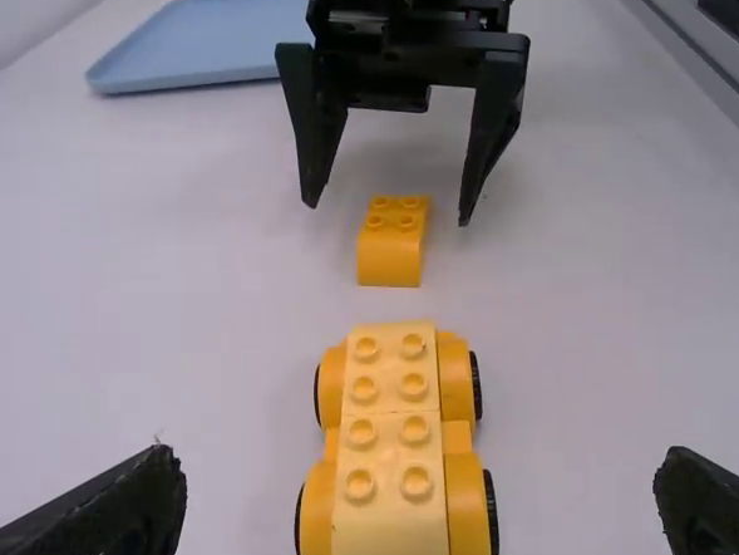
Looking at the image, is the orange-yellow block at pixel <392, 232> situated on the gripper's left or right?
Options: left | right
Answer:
left
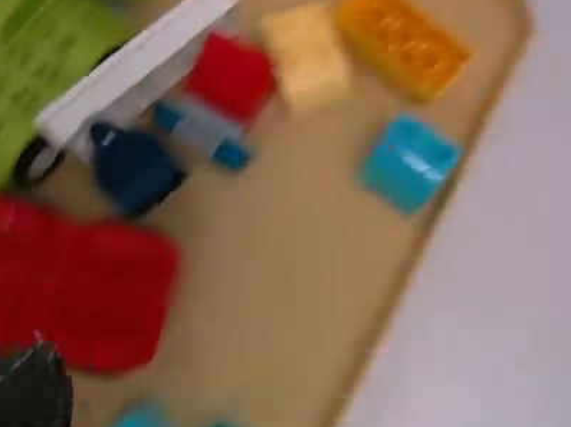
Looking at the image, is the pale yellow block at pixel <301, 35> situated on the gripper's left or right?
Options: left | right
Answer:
left
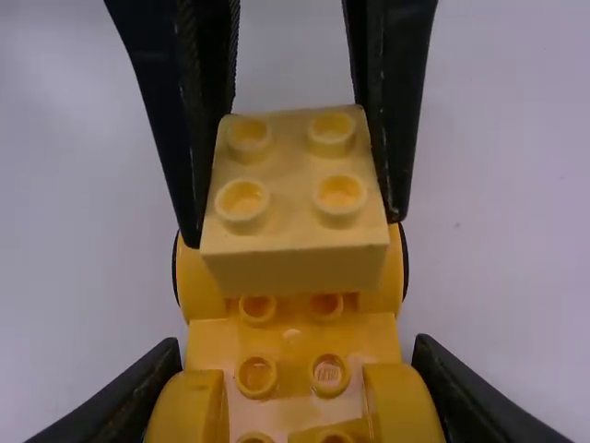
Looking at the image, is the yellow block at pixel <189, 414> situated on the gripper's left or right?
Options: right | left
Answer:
left
